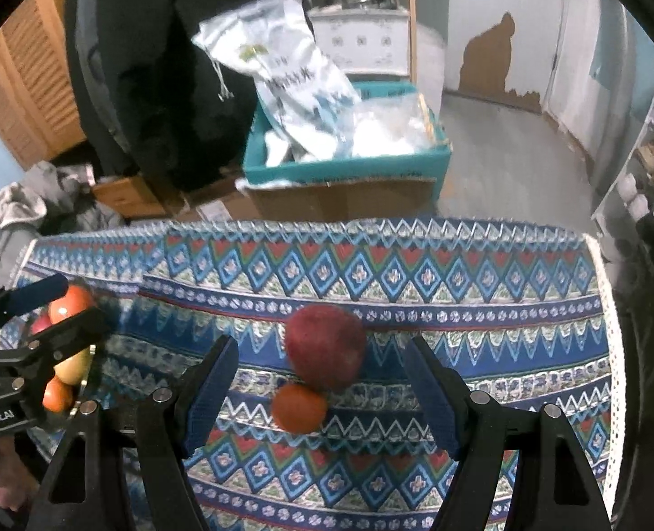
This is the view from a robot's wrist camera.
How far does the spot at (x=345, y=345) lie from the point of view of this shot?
~203 mm
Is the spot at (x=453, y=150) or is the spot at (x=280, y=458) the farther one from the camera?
the spot at (x=453, y=150)
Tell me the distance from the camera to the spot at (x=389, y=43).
~459 mm
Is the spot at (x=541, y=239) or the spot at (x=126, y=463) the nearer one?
the spot at (x=126, y=463)
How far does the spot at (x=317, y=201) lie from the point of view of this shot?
~485 mm
